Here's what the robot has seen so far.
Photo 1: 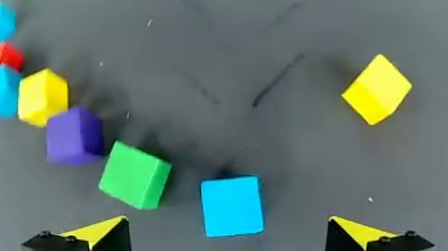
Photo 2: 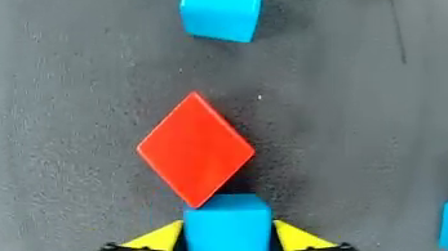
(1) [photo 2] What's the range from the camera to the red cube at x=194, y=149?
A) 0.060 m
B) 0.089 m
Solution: B)
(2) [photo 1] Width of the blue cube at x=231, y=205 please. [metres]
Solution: 0.030 m.
